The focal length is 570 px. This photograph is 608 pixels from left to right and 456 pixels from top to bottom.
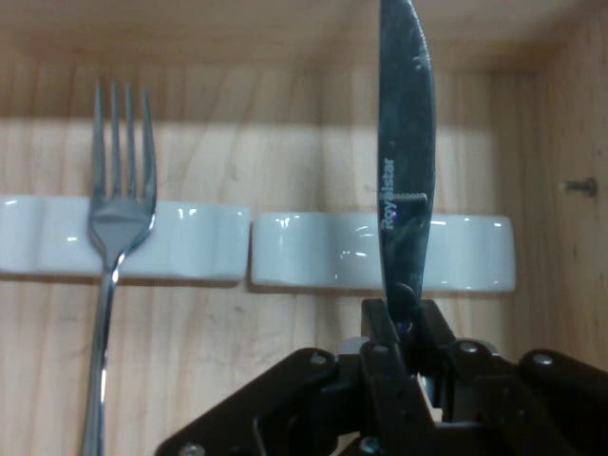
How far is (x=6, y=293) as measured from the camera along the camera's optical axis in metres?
0.24

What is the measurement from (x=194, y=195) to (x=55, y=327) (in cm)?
8.0

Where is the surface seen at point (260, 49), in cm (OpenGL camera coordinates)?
(-1.9, 7.7, -25.0)

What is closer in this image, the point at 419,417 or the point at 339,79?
the point at 419,417

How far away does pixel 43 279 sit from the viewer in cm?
24.7

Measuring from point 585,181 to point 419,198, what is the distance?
0.296 feet

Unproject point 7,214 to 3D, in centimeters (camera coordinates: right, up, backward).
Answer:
(-12.4, 0.5, -24.1)

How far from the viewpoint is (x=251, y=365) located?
0.799 ft

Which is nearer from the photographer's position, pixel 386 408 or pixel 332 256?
pixel 386 408

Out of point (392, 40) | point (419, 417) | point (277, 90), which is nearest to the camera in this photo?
point (419, 417)

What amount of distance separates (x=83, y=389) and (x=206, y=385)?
0.05 m

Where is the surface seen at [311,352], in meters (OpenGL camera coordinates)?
(0.002, -0.030, -0.137)

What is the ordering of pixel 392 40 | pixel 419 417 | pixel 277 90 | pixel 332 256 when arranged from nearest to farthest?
pixel 419 417 < pixel 392 40 < pixel 332 256 < pixel 277 90

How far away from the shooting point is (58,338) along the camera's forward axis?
243 mm

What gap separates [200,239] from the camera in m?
0.24

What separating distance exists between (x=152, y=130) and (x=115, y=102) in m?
0.02

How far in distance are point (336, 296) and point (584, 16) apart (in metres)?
0.15

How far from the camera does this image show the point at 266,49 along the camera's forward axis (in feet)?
0.82

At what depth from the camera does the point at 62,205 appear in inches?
9.52

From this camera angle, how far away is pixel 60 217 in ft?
0.79

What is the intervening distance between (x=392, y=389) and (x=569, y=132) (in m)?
0.17

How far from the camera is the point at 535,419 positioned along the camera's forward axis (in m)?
0.10

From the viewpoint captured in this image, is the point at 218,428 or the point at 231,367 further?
the point at 231,367
